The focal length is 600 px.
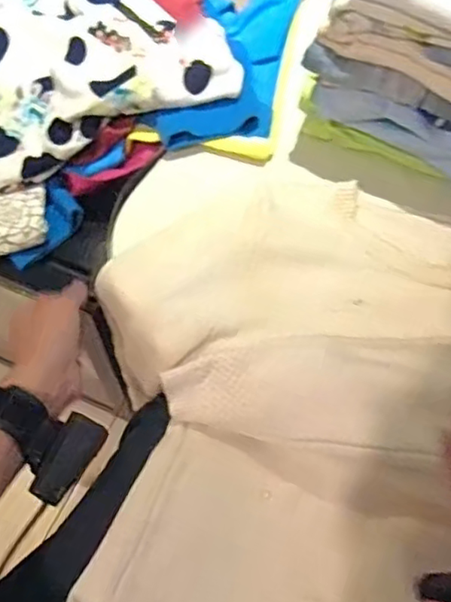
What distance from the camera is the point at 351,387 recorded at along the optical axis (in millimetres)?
508

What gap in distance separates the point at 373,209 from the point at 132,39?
327 mm

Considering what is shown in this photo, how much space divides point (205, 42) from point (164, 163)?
0.142 m

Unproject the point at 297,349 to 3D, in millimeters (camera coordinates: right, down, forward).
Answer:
(61, 43, 519)

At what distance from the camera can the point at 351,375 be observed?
1.677ft

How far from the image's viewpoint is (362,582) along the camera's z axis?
0.512 m

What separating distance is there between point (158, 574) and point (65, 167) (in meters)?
0.445

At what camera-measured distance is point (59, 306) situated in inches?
19.65

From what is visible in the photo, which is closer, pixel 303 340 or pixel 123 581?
pixel 123 581

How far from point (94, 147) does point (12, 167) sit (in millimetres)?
98

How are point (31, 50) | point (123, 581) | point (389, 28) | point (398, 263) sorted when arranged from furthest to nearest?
1. point (31, 50)
2. point (398, 263)
3. point (389, 28)
4. point (123, 581)

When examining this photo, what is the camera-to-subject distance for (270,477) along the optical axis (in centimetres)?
55.2

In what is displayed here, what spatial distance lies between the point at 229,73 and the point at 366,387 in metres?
0.352

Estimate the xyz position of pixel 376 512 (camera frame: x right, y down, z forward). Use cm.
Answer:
(13.7, 19.4, 54.9)

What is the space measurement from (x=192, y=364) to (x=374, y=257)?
197 millimetres

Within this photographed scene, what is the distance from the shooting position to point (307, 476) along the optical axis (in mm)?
560

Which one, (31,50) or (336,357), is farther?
(31,50)

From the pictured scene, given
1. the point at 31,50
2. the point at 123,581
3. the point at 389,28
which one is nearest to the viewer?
the point at 123,581

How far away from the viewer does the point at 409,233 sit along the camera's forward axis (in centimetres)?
58.4

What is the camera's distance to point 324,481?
0.560 metres

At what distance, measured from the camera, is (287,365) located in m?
0.513

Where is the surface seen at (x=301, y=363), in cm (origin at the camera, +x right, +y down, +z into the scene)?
(6.4, 5.4, 51.4)

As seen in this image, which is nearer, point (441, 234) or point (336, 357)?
point (336, 357)
